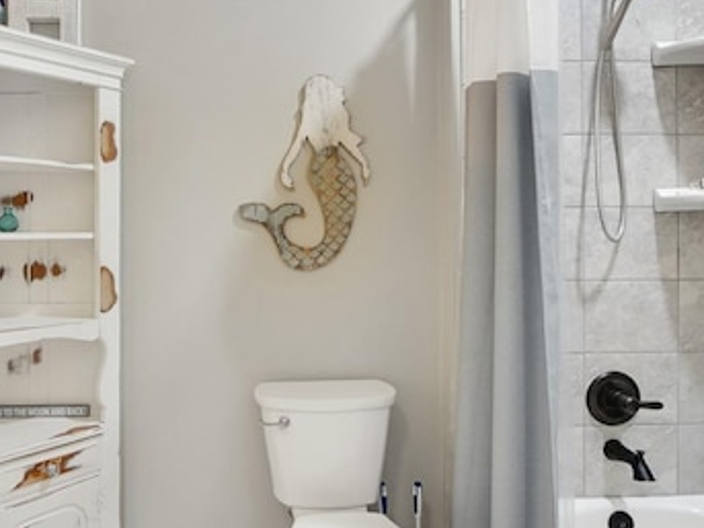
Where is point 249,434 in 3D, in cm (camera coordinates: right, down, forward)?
(-36, 58, 193)

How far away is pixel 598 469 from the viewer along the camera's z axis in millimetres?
1915

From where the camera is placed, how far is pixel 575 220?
188 centimetres

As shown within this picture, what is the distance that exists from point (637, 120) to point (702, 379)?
0.80 meters

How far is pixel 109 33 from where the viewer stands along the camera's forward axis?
1.79m

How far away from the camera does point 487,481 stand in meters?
1.64

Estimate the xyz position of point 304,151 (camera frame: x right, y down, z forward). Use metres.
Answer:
(-0.17, -0.38, 1.92)

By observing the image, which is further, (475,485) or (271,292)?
(271,292)

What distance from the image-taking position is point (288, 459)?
1.73 metres

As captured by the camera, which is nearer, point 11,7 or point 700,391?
point 11,7

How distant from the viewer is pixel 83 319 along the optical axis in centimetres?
172

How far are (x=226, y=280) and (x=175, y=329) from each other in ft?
0.79

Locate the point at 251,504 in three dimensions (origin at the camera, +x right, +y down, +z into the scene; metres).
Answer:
(-0.35, 0.81, 1.94)

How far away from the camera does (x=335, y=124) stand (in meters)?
1.92

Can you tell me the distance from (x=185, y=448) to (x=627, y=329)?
1432 mm

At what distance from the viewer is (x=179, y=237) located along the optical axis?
1.86 metres

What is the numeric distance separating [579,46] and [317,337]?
47.2 inches

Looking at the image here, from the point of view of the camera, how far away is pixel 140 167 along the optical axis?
1826 millimetres

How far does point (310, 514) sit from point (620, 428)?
38.1 inches

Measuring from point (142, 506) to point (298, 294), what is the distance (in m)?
0.89
